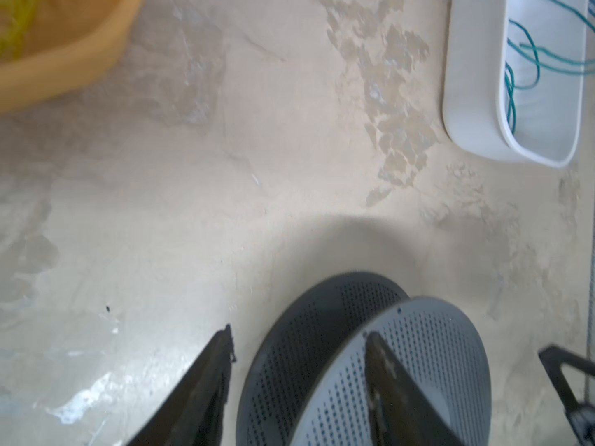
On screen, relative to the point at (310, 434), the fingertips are higher.
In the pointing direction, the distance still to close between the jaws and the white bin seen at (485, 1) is 238 mm.
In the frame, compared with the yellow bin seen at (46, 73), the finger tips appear lower.
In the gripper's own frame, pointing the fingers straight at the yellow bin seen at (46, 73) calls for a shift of 91 mm left and 78 mm up.
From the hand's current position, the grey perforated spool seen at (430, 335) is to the right.
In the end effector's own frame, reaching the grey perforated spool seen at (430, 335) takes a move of 95 mm right, 85 mm down and 69 mm forward.
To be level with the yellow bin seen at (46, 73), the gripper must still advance 48 mm.
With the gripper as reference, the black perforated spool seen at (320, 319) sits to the right.
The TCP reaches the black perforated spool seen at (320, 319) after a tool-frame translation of 20 mm right, 104 mm down and 98 mm forward.
